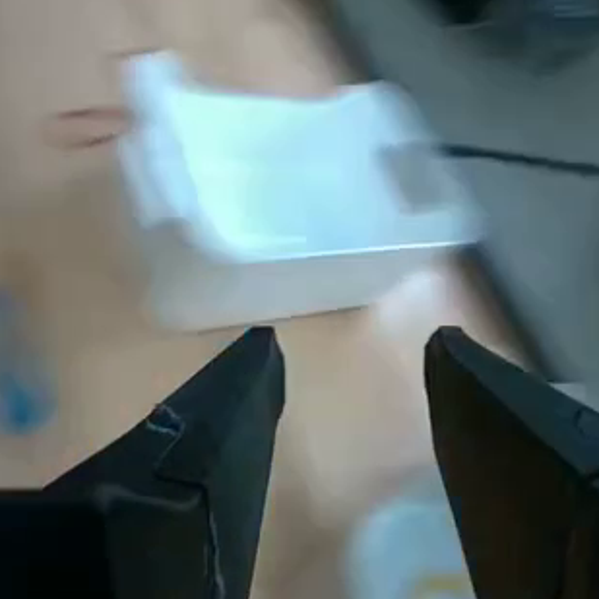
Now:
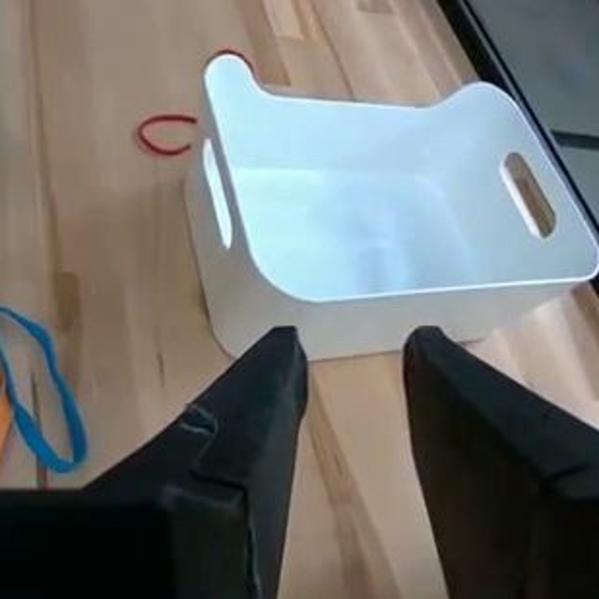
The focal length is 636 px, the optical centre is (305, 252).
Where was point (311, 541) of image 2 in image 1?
hidden
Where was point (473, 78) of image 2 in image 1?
[352, 81]
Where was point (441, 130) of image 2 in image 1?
[335, 122]
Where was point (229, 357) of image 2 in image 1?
[168, 325]
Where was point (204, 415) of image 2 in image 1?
on the gripper
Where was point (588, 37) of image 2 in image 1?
[432, 55]
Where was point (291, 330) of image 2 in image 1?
on the gripper
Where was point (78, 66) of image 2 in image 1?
out of view
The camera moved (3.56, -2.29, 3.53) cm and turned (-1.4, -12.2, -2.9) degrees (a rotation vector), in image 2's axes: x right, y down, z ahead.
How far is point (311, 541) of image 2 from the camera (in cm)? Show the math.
Match in image 1: hidden, so can't triangulate
Depth by eye ≈ 27.5 cm
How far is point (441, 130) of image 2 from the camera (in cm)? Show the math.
Match in image 1: (335, 122)
Lens distortion: small
With the camera's turn undone = (335, 122) rotated by (1.4, 12.2, 2.9) degrees = (482, 106)
Disparity in x = 482 - 441 = 41 px
Pixels from centre = 482 - 305 = 177 px
Depth = (focal length · move right - pixels from centre · move ahead) / disparity = (636 · 3.56 - 177 · 3.53) / 41 = (2264.16 - 624.81) / 41 = 1639.35 / 41 = 40.0 cm
